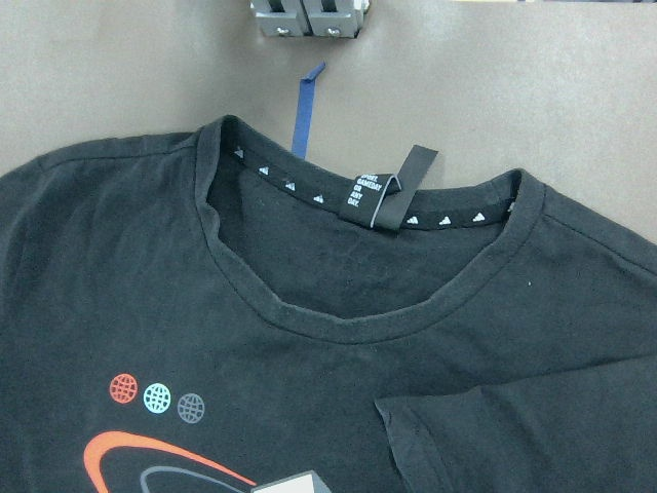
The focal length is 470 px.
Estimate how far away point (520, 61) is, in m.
0.291
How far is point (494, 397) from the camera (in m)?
0.259
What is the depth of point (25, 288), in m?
0.315
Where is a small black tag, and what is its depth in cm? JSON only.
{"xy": [361, 204], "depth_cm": 28.1}
